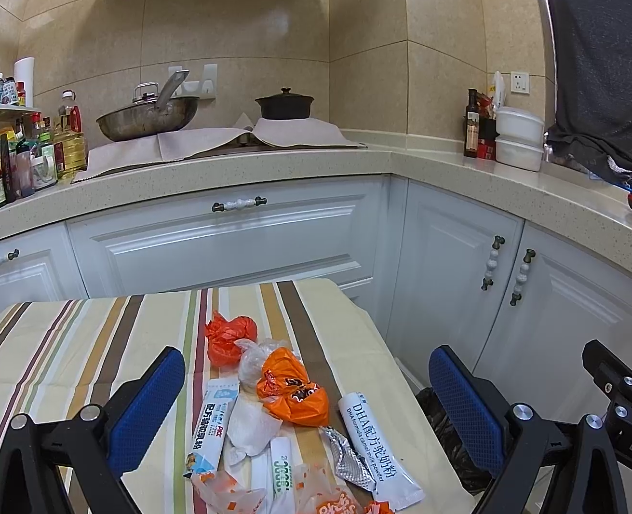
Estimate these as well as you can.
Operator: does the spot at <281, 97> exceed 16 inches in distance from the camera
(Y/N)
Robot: Y
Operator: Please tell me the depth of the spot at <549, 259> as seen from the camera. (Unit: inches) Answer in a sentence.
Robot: From the viewpoint of this photo, the spot at <549, 259> is 16.4 inches away.
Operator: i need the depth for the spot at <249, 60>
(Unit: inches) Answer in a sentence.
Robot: The depth at the spot at <249, 60> is 38.1 inches.
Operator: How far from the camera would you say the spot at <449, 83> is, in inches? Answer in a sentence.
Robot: The distance between the lens and the spot at <449, 83> is 32.4 inches.
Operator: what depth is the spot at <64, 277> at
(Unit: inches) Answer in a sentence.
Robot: Along the camera's viewing axis, the spot at <64, 277> is 18.9 inches out.
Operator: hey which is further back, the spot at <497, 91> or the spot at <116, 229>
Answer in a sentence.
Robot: As for the spot at <497, 91> and the spot at <116, 229>, the farther away is the spot at <497, 91>.
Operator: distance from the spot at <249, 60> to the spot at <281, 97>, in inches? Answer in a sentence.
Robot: A string stretched from the spot at <249, 60> to the spot at <281, 97> would measure 14.4 inches.
